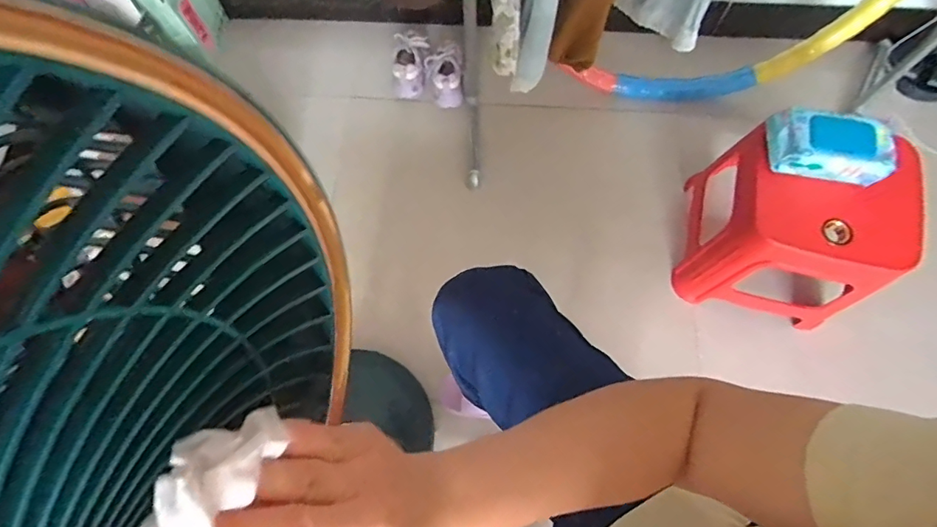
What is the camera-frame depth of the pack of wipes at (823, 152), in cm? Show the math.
Edge pixels: (765, 137), (897, 158)
Physical size parallel to the image plane ≈ 21.0 cm
Apparent size = √((897 - 765)² + (158 - 137)²) = 134 px
Focal length ≈ 490 px
Depth = focal length · physical size / apparent size = 490 · 21.0 / 134 = 76.8 cm
